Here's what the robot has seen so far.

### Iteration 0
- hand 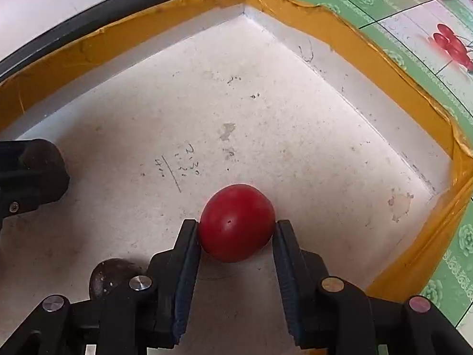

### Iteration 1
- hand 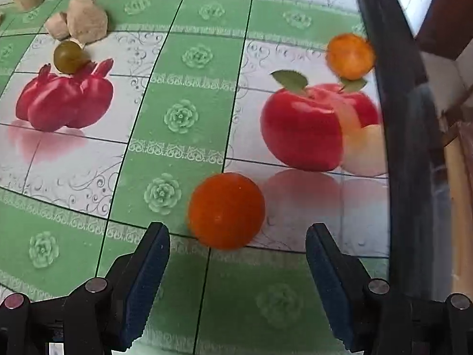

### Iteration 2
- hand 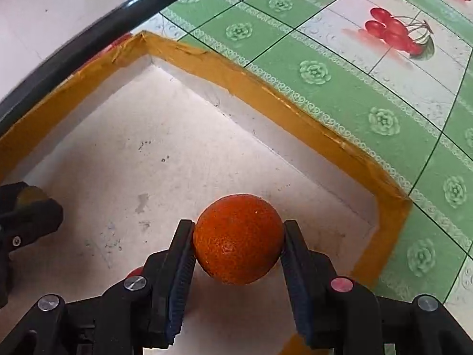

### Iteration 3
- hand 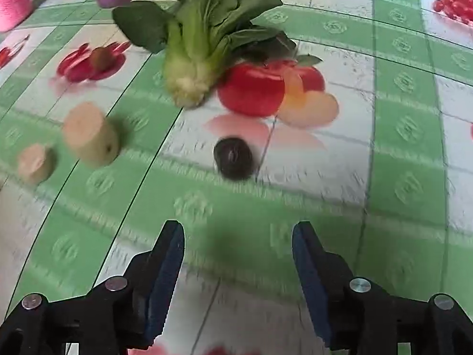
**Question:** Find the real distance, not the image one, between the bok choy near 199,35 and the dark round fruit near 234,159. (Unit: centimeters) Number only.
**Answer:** 9.4

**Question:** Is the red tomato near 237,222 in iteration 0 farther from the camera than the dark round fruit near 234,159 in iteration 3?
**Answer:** No.

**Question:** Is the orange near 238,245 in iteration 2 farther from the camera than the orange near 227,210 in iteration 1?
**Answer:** No.

